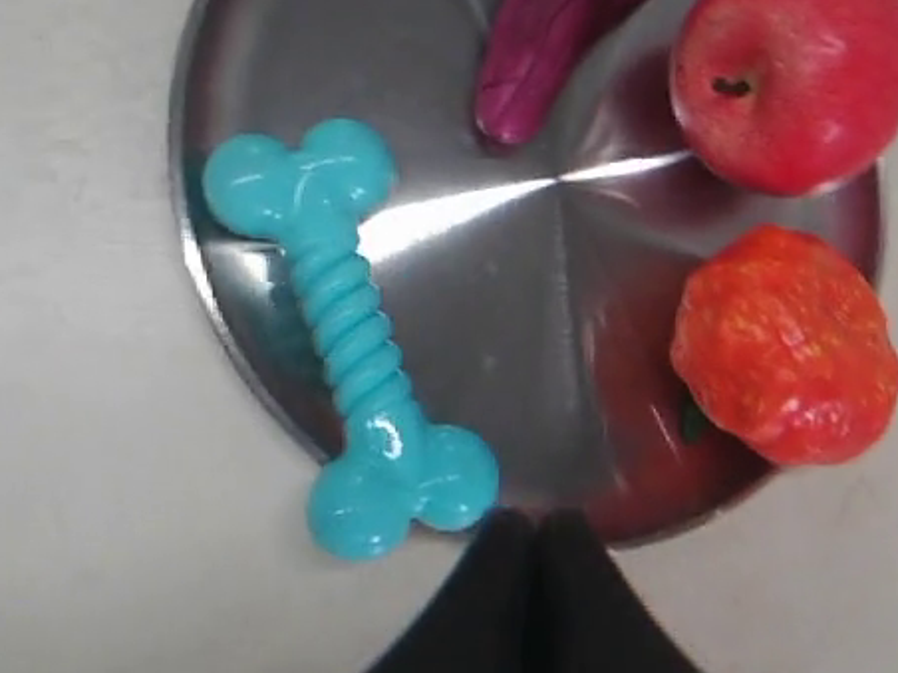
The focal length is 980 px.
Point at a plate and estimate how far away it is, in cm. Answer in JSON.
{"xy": [535, 298], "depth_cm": 35.0}
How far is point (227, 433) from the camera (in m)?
0.313
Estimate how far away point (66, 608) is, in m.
0.295
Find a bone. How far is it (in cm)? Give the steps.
Location: (348, 340)
Endpoints: (293, 148), (412, 522)
Size in the image = √((412 − 293)² + (522 − 148)²) = 392 px
Physical size ≈ 12.0 cm
Distance from the camera = focal length × physical size ÷ size in the image = 980 × 12.0 ÷ 392 = 30.0 cm
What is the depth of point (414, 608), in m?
0.328
